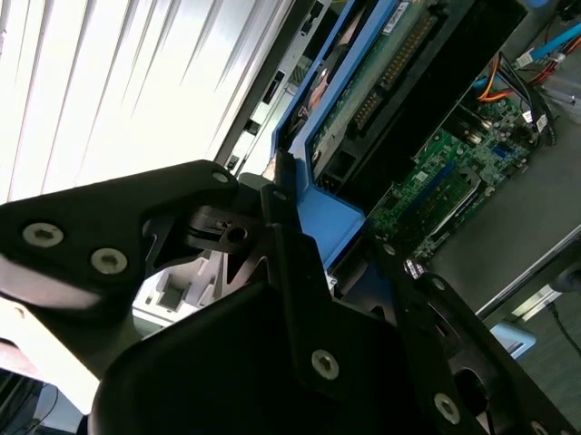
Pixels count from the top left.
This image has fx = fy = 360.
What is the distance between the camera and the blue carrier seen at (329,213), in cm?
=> The camera is 12.9cm from the blue carrier seen at (329,213).
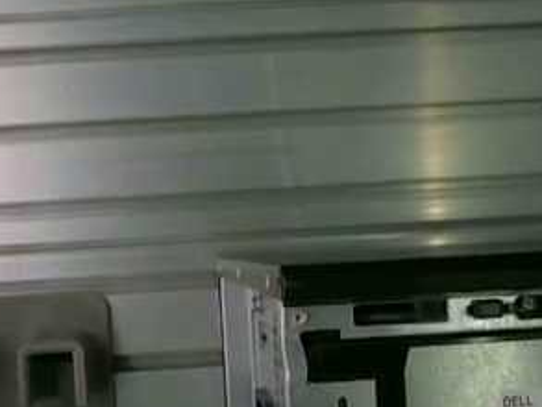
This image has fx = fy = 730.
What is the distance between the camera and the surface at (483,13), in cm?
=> The camera is 40.5cm from the surface at (483,13).
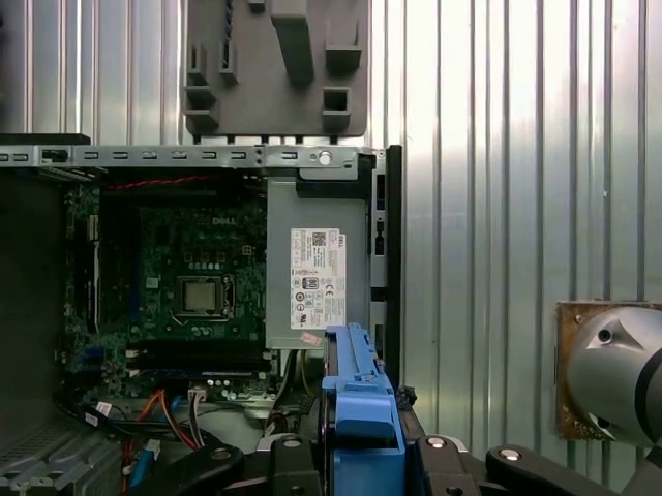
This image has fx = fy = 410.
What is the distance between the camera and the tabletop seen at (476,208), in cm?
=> The camera is 47.1cm from the tabletop seen at (476,208).
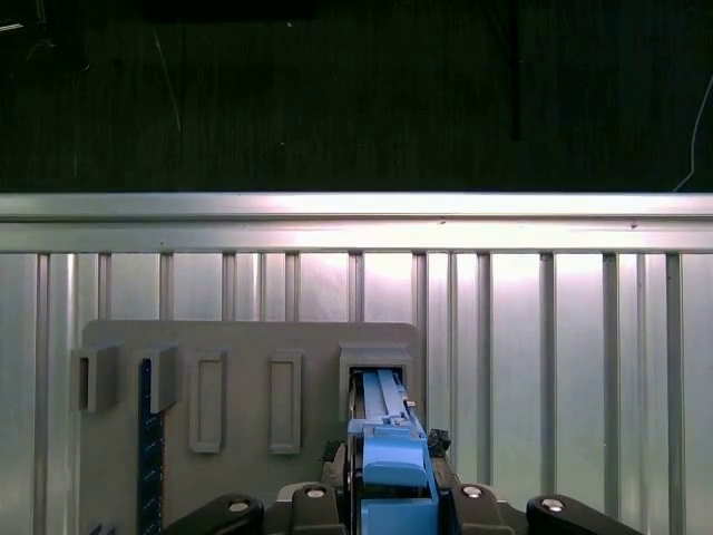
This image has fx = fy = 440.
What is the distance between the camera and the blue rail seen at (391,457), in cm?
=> The camera is 12.2cm from the blue rail seen at (391,457).
